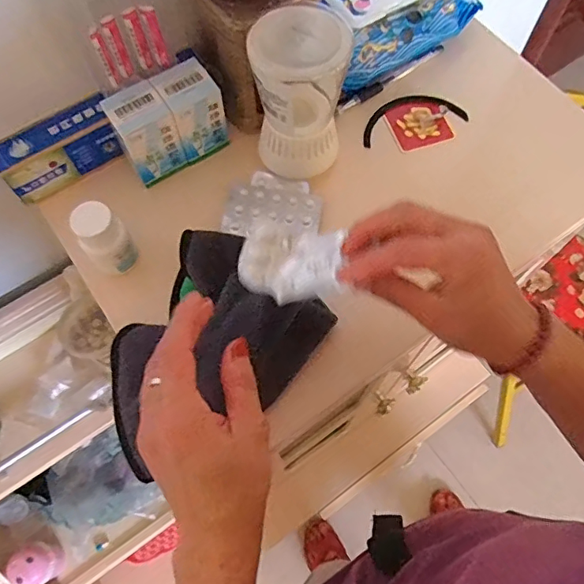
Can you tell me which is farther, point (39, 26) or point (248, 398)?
point (39, 26)

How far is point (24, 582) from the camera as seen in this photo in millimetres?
616

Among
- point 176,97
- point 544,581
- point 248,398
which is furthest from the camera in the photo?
point 176,97

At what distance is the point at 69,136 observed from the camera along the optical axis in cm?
43.6

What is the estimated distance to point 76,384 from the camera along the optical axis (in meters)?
0.608

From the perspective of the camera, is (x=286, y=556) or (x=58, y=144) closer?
(x=58, y=144)

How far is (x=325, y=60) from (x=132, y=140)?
0.165m

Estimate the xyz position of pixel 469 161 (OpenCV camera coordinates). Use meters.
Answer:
(0.208, -0.153, 0.596)

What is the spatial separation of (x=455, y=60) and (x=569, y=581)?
51.6cm

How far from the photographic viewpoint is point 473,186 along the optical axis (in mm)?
601

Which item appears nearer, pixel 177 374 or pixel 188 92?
pixel 177 374

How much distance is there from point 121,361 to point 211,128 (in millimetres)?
218

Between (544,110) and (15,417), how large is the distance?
686mm

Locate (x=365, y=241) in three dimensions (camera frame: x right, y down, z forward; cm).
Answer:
(4.4, -3.1, 30.7)

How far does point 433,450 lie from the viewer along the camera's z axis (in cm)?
126.8

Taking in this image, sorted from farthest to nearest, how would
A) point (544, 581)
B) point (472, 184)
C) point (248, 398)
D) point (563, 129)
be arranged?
point (472, 184), point (563, 129), point (248, 398), point (544, 581)

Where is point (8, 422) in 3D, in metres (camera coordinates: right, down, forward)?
(-0.332, 0.153, 0.595)

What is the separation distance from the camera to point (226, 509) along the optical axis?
25.5 cm

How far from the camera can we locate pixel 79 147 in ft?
1.459

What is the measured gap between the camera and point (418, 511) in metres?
1.187

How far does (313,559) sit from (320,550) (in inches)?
0.99

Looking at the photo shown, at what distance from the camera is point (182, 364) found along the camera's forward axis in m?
0.270

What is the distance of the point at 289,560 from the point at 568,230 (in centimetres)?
95.4
